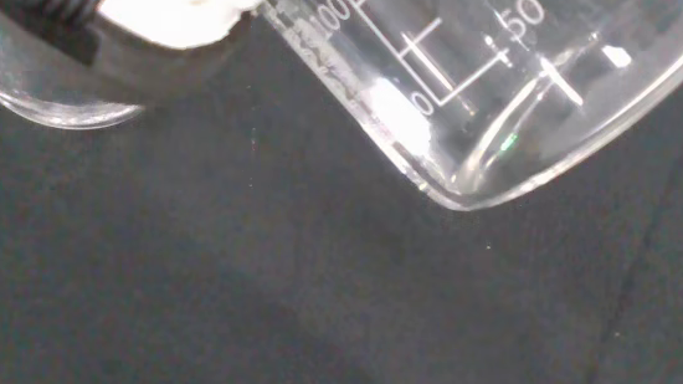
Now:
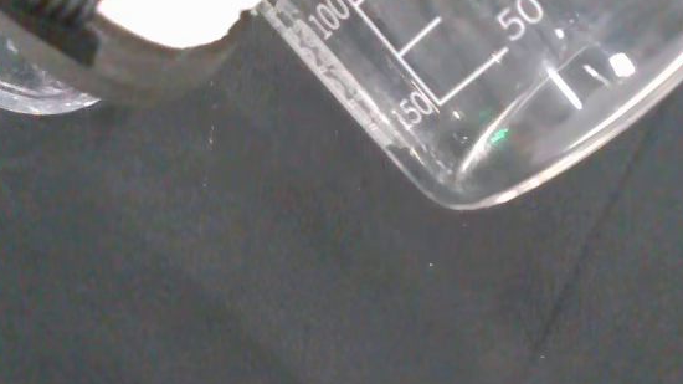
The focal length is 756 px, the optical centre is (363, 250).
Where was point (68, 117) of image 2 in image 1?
[114, 130]
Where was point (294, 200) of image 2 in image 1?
[341, 193]
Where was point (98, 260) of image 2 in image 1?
[153, 265]
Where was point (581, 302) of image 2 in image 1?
[654, 275]
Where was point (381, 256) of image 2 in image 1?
[435, 242]
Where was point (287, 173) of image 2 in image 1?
[331, 166]
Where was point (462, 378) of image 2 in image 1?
[533, 361]
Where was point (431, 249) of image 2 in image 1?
[487, 231]
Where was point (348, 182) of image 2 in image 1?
[394, 170]
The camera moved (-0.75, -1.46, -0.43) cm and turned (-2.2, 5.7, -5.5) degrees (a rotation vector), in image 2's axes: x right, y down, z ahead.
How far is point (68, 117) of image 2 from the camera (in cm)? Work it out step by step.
Match in image 1: (114, 130)
Lens distortion: small
Corrected for the turn = (114, 130) rotated by (2.2, -5.7, 5.5) degrees = (40, 67)
Shift in y = 67 - 117 = -50 px
Pixels from centre = 67 - 250 = -183 px
Depth = (focal length · move down - pixels from centre · move ahead) / shift = (756 · (-1.46) - (-183) · (-0.43)) / (-50) = (-1103.76 - 78.69) / (-50) = -1182.45 / (-50) = 23.6 cm
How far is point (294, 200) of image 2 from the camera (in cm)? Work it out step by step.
Match in image 1: (341, 193)
Lens distortion: small
Corrected for the turn = (341, 193) rotated by (2.2, -5.7, 5.5) degrees = (272, 158)
Shift in y = 158 - 200 = -42 px
Pixels from centre = 158 - 250 = -92 px
Depth = (focal length · move down - pixels from centre · move ahead) / shift = (756 · (-1.46) - (-92) · (-0.43)) / (-42) = (-1103.76 - 39.56) / (-42) = -1143.32 / (-42) = 27.2 cm
